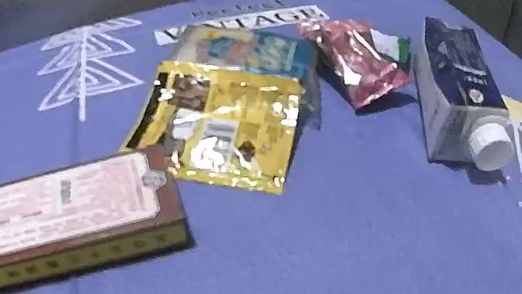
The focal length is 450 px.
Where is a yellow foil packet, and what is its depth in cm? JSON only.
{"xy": [225, 126], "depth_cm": 27.9}
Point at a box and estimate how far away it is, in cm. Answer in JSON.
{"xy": [109, 211], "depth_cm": 21.9}
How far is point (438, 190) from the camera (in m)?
0.255
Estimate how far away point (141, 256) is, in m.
0.231
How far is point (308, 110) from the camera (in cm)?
29.0
